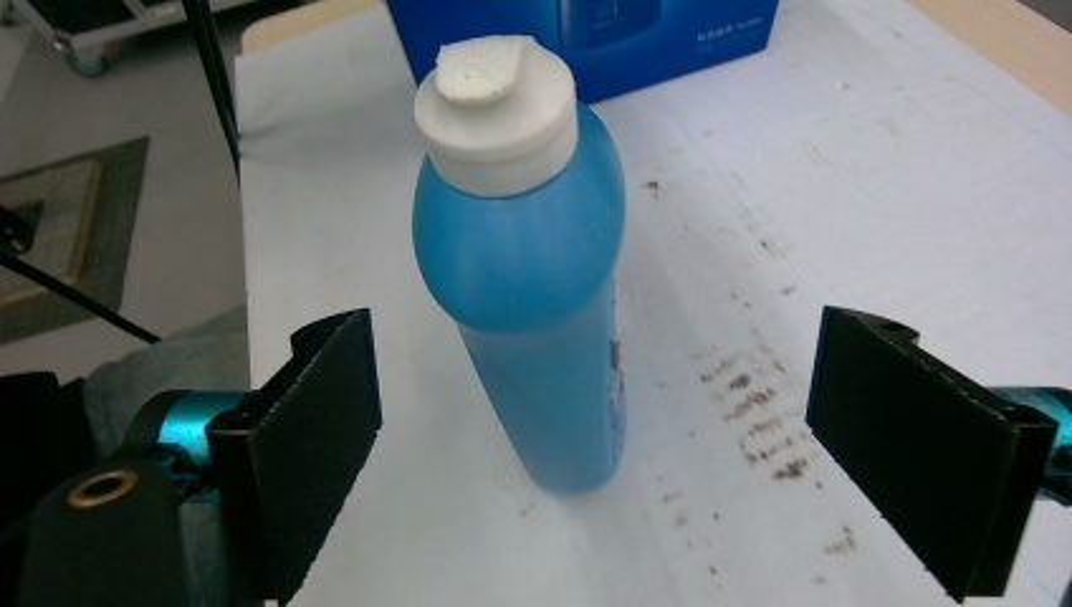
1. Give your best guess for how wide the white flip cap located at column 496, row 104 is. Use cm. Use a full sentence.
The real-world width of the white flip cap located at column 496, row 104 is close to 3.0 cm.
